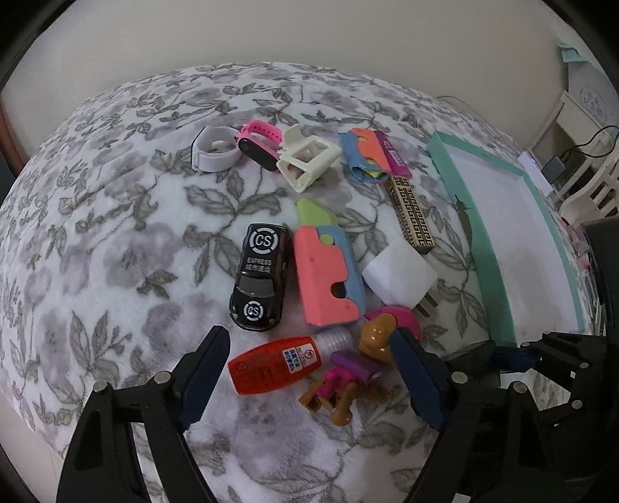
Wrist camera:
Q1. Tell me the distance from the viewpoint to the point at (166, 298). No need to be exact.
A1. 0.15 meters, roughly.

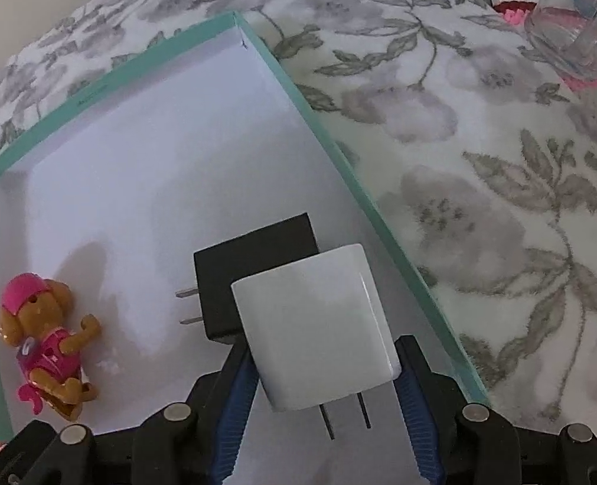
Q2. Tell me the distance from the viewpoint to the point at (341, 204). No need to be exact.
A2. 0.17 meters, roughly.

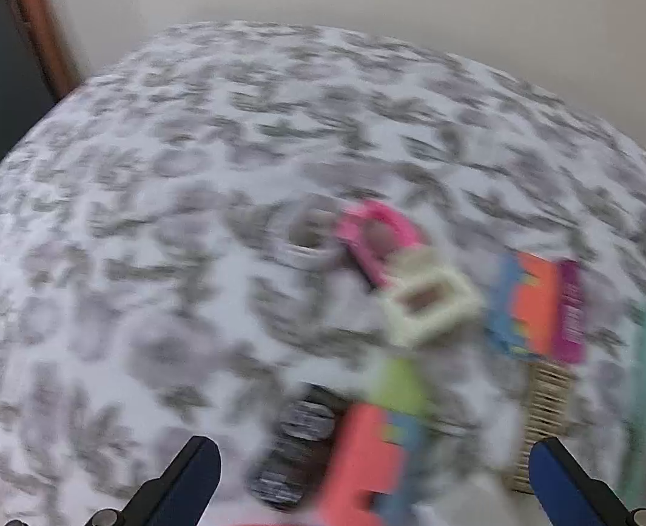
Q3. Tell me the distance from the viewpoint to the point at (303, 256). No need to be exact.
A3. 0.24 meters, roughly.

